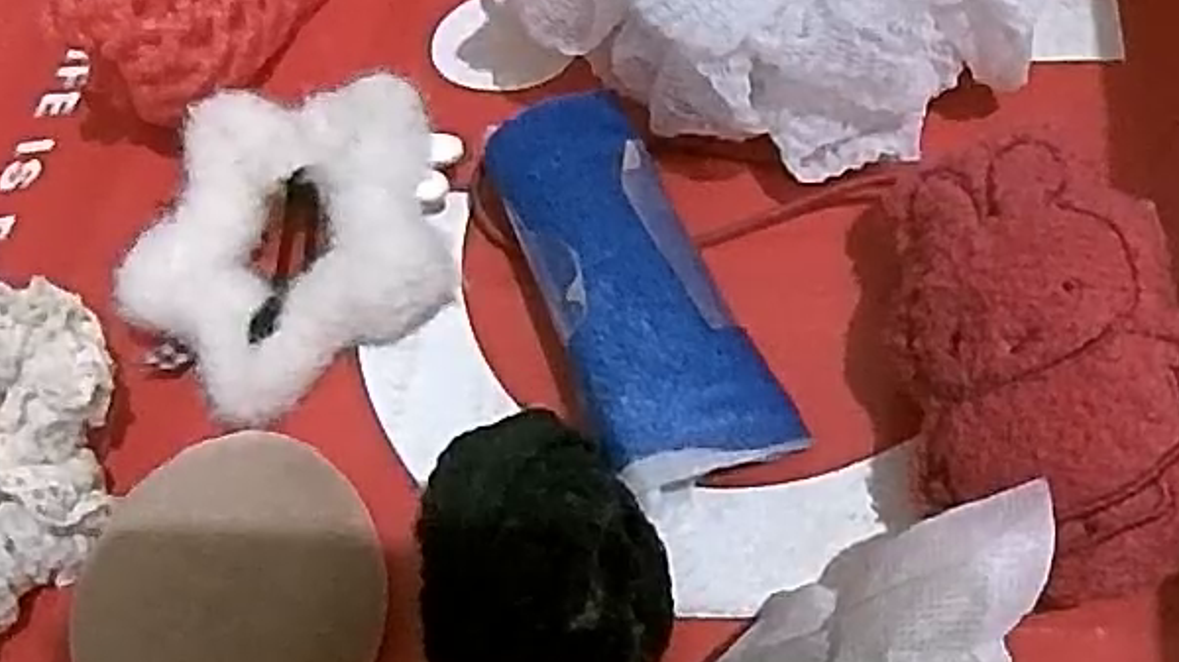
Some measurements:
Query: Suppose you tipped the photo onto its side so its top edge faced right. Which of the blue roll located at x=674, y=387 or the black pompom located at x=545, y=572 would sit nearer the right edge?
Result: the blue roll
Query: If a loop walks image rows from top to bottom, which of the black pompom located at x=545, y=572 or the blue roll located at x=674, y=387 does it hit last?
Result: the black pompom
